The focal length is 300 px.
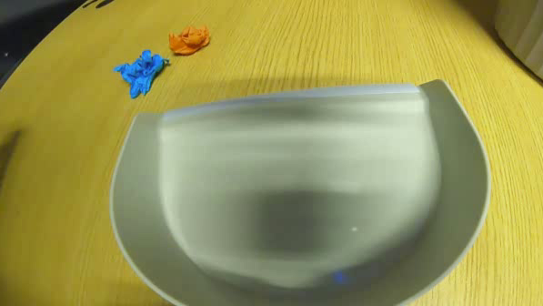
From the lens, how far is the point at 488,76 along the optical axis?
0.642 feet

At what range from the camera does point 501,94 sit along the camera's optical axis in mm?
184

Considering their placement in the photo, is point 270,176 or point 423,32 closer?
point 270,176

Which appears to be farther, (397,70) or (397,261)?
(397,70)

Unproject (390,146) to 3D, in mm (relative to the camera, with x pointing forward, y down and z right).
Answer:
(162, -6, 70)

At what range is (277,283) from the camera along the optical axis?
0.135 m

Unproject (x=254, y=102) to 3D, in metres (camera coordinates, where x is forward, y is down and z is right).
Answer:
(0.179, -0.036, -0.011)

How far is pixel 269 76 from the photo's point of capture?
22.2 centimetres

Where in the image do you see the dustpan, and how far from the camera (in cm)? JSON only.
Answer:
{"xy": [298, 191], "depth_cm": 15.9}

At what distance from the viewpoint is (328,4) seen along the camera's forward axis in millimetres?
275

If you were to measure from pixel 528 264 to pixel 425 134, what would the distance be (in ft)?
0.389

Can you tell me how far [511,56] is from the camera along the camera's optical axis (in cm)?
20.8

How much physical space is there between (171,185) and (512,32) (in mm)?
328

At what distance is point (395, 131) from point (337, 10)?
7.31 inches

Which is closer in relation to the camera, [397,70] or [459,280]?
[459,280]

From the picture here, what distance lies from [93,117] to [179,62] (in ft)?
0.327

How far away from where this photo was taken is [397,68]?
21.0cm

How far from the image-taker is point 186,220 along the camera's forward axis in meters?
0.162
